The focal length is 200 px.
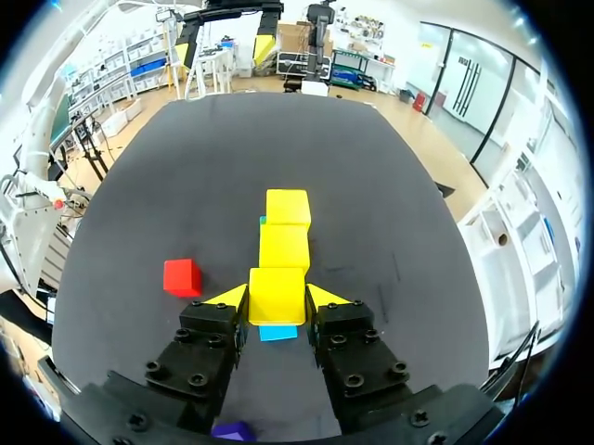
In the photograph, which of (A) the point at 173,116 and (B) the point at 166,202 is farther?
(A) the point at 173,116

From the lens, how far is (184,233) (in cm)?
21.6

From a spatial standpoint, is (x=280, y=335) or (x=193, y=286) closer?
(x=280, y=335)

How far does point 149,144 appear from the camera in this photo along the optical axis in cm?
33.1

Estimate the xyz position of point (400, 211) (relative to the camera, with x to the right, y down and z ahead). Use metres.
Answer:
(0.175, -0.006, 0.260)

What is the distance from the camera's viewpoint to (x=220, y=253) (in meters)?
0.205

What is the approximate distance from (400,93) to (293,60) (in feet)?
8.377

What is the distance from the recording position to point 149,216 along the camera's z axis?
226mm

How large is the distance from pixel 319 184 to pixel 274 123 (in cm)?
19.3

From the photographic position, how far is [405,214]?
25.7cm

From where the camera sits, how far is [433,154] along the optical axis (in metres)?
1.979

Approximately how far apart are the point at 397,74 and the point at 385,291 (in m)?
5.115

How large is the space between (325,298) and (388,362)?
1.79 inches

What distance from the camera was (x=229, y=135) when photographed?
345 millimetres

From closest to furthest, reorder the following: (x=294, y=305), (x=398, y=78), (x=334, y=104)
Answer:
(x=294, y=305)
(x=334, y=104)
(x=398, y=78)

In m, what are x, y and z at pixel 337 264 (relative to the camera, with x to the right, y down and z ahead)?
(0.058, 0.054, 0.206)

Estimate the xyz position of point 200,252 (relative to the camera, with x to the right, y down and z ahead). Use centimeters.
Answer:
(-9.4, 4.1, 20.4)

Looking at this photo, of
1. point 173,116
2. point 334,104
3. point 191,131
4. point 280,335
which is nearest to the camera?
point 280,335

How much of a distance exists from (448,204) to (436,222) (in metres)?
1.779

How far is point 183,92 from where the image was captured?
259.8 centimetres

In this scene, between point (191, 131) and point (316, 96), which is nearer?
point (191, 131)

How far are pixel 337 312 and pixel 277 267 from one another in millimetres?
44

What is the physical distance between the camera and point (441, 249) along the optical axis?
0.727 ft
